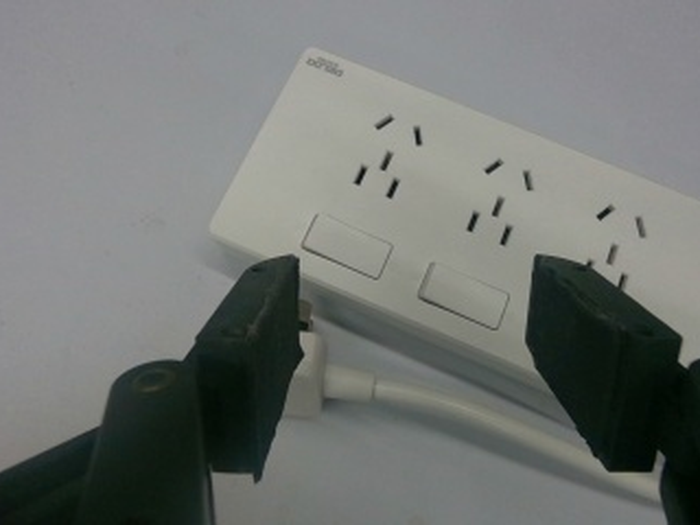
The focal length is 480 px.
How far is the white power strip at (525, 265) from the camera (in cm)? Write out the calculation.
True size ≈ 8.7 cm
Opposite edges: (485, 366), (572, 151)
Size in the image = √((572 − 485)² + (366 − 151)²) = 232 px
Distance = focal length × true size / size in the image = 480 × 8.7 / 232 = 18.0 cm
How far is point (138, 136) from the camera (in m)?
0.202
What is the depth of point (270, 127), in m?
0.178
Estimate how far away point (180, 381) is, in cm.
6.6
